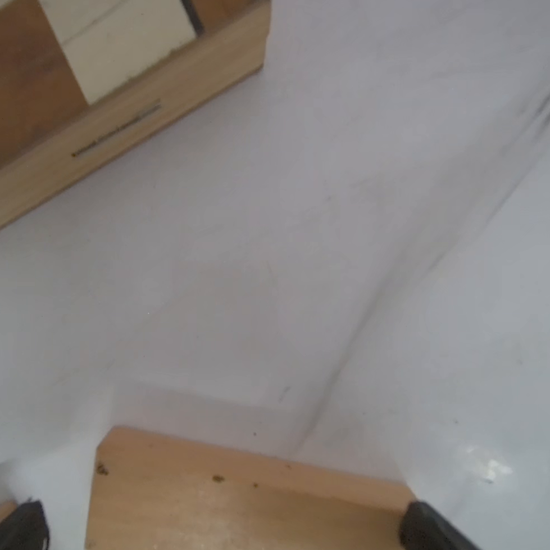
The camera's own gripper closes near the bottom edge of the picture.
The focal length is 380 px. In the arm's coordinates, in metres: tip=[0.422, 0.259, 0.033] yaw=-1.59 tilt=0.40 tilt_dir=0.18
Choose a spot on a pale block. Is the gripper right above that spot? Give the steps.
Pale block: at (248, 533)
Going straight down, the gripper lands at: (223, 516)
Error right in the image ≈ 0.007 m
Error up in the image ≈ -0.005 m
Image right, in the arm's axes = (cos(yaw), sin(yaw)) = (cos(-1.59), sin(-1.59)) = (-0.019, -1.000)
Image up, in the arm's axes = (-sin(yaw), cos(yaw)) = (1.000, -0.019)
Move = error right * image right + error up * image up = 0.007 * (-0.019, -1.000) + (-0.005) * (1.000, -0.019) = (-0.005, -0.007) m
Target = tip + move = (0.422, 0.259) + (-0.005, -0.007) = (0.417, 0.252) m
Length of the move = sqrt((-0.005)^2 + (-0.007)^2) = 0.009 m
Lined up (within 0.02 m)? 0.009 < 0.02, so yes
